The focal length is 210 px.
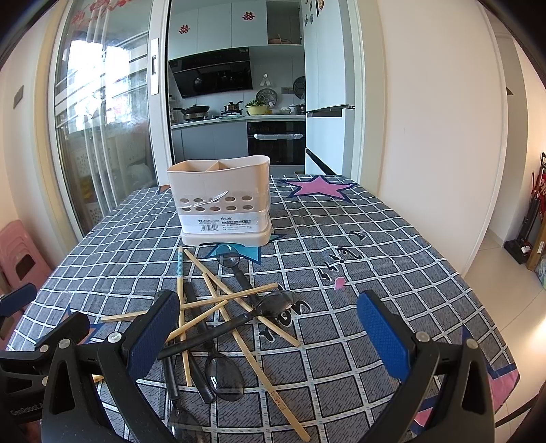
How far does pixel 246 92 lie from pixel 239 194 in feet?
7.757

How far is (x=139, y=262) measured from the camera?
302 mm

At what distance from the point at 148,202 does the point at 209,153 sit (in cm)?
159.3

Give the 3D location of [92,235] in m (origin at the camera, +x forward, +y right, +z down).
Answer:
(0.395, -0.439, 0.006)

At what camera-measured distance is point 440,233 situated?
0.349 m

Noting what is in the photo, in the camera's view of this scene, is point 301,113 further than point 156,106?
Yes

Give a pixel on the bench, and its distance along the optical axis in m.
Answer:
(392, 238), 0.333 m

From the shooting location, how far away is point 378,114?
47.4 centimetres

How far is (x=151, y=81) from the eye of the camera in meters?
0.475

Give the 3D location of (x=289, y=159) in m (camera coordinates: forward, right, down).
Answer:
(2.015, 0.222, -0.736)

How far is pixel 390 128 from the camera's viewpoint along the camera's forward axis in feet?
1.546

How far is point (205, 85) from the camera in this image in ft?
6.328

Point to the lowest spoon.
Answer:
(181, 417)

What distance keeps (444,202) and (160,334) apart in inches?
20.00

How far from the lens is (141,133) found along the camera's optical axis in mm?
614

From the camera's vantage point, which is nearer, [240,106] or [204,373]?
[204,373]

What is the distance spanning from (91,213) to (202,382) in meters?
1.076

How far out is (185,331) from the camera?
0.191m

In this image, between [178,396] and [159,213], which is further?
[159,213]
